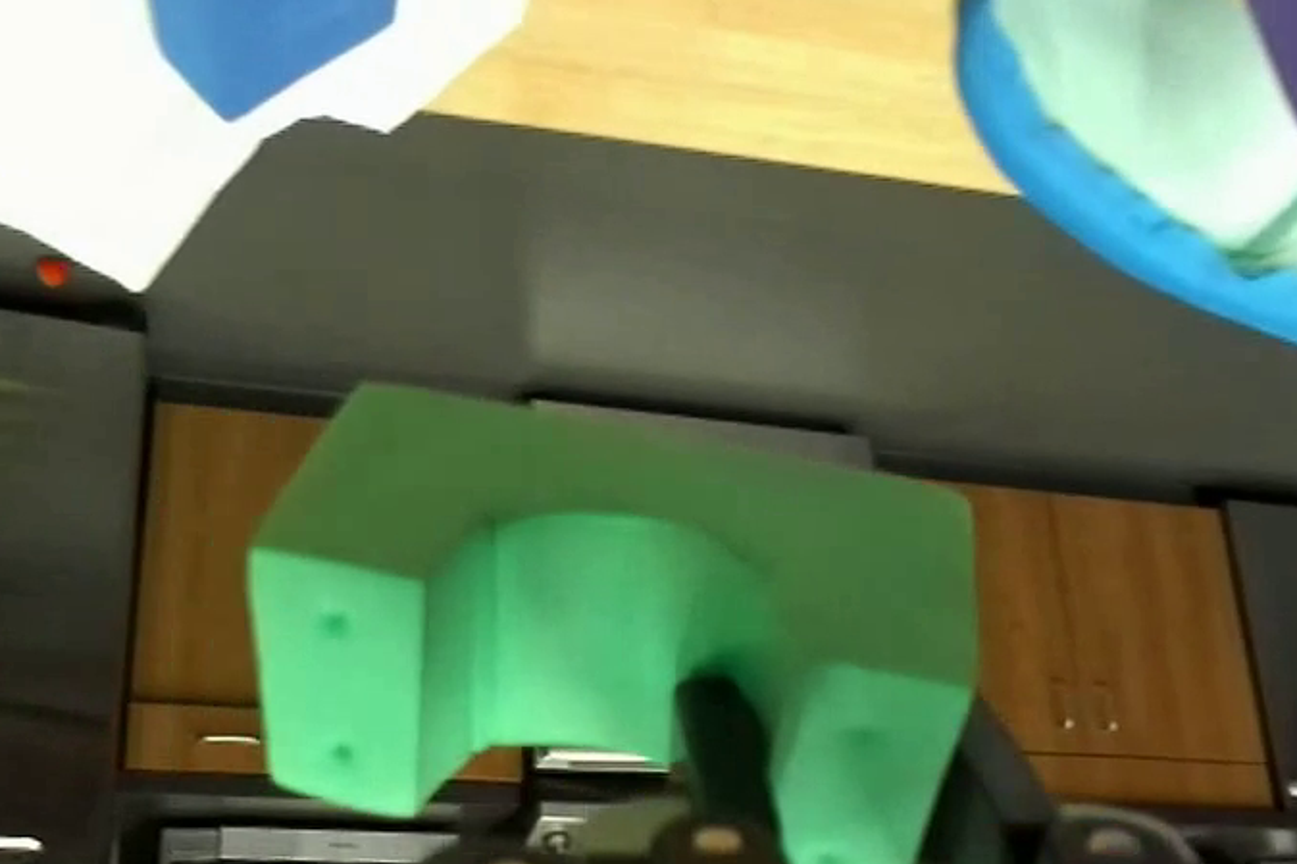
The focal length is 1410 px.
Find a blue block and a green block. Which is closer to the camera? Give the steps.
Blue block: pixel (270, 0), depth ~ 44.2 cm
Green block: pixel (518, 562), depth ~ 16.1 cm
Comparison: 16.1 < 44.2
Closer: green block
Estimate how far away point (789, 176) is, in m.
2.173
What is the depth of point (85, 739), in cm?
234.3
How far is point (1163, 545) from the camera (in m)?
2.970
